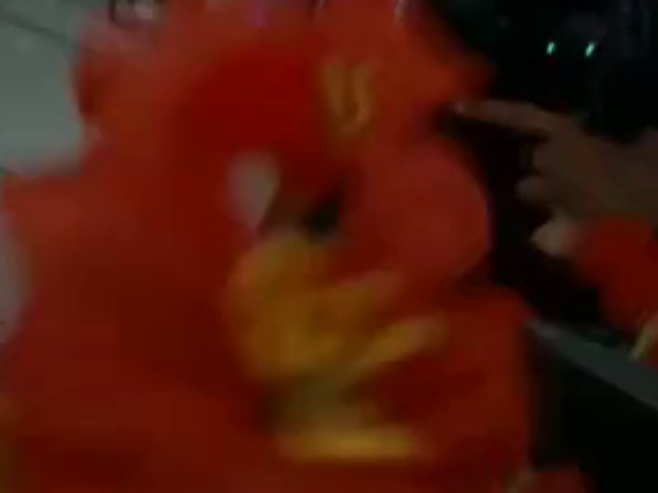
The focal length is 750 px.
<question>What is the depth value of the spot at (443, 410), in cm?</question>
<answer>8.0 cm</answer>
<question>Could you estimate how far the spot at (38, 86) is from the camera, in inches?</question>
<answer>129.5 in</answer>
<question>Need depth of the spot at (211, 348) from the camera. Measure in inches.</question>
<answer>3.0 in</answer>
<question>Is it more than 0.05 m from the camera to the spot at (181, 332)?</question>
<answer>yes</answer>
